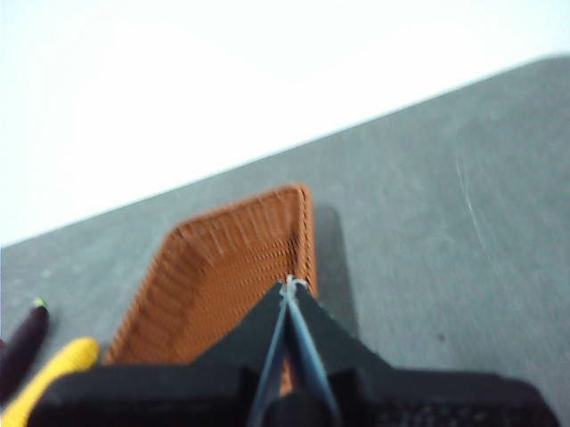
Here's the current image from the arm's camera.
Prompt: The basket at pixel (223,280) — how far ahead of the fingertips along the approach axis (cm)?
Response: 30 centimeters

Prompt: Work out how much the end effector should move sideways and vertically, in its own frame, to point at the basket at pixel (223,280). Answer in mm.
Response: 81 millimeters left and 179 millimeters down

